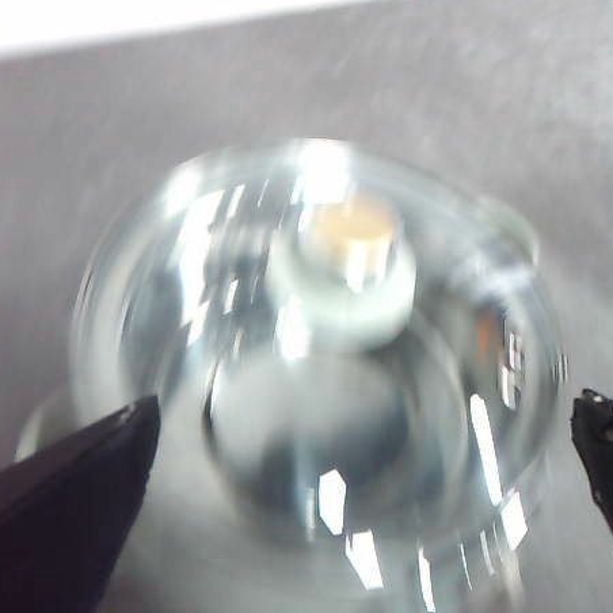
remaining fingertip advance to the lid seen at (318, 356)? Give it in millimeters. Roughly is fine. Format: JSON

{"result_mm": 284}

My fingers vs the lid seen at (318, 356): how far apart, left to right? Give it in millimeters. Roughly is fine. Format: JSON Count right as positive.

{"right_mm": -37}

